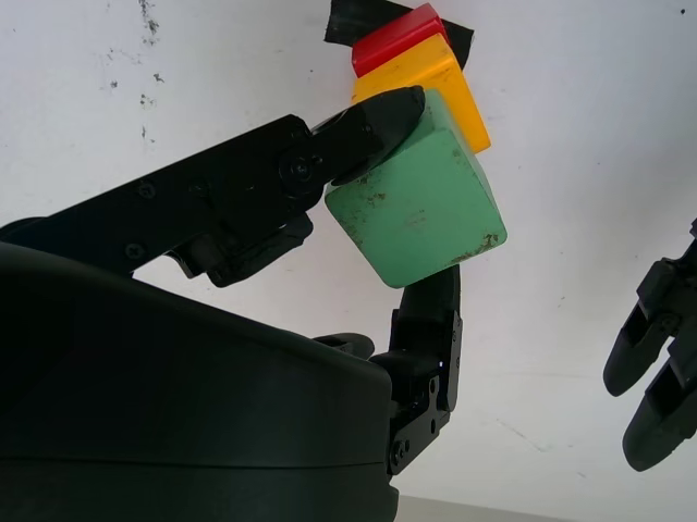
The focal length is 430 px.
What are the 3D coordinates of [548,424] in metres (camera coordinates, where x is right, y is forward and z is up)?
(0.228, 0.508, -0.194)

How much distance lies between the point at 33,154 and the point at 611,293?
1.567ft

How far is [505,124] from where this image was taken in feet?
0.947

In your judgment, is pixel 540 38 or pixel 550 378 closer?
pixel 540 38

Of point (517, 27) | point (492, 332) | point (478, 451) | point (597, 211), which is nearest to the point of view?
point (517, 27)

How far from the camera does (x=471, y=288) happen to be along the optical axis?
14.90 inches

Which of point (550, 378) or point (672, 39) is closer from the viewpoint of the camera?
point (672, 39)

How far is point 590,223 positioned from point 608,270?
2.25 inches

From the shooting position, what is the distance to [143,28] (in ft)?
0.828

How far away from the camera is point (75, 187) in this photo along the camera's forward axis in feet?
1.032

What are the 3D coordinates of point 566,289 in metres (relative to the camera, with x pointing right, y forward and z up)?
(0.187, 0.381, -0.025)

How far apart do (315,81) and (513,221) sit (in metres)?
0.184

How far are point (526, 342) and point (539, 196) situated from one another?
0.165m

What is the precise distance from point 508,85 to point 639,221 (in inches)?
6.47

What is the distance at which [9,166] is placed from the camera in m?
0.305

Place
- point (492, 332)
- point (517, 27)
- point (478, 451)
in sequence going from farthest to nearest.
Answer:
point (478, 451)
point (492, 332)
point (517, 27)

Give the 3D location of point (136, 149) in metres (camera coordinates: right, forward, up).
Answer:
(-0.154, 0.297, 0.079)

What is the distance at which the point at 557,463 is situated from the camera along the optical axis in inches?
22.23

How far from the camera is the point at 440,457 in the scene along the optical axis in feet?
1.803

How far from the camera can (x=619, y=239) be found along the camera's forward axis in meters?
0.348

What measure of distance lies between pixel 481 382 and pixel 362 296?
0.587 ft

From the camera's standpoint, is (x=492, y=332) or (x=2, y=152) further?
(x=492, y=332)

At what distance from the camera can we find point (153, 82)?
0.270 meters
